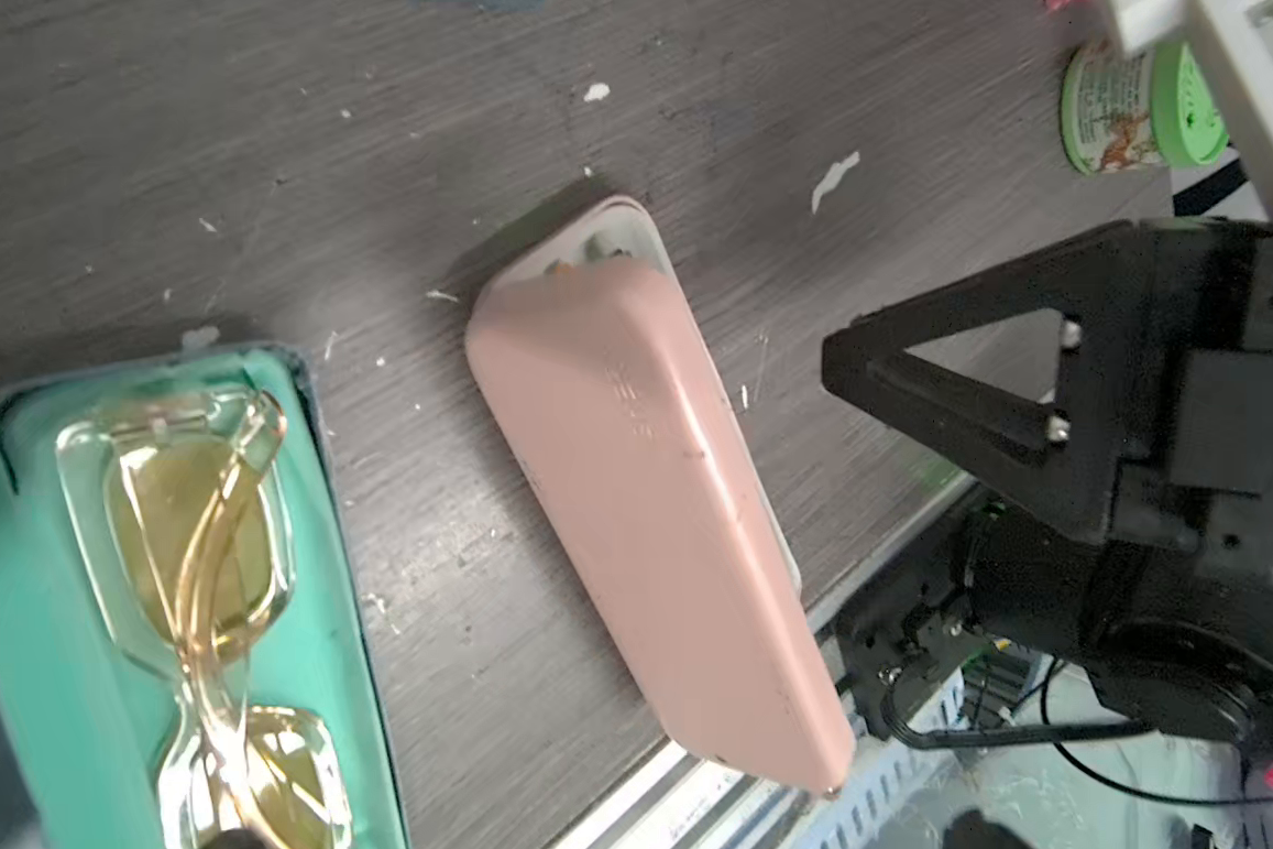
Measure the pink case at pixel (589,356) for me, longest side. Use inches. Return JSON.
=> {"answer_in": 6.7}
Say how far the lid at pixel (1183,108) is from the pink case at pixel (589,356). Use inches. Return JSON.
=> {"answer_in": 13.4}
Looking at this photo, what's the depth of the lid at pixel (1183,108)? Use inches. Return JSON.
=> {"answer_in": 13.3}
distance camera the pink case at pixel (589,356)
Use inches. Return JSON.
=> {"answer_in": 6.8}
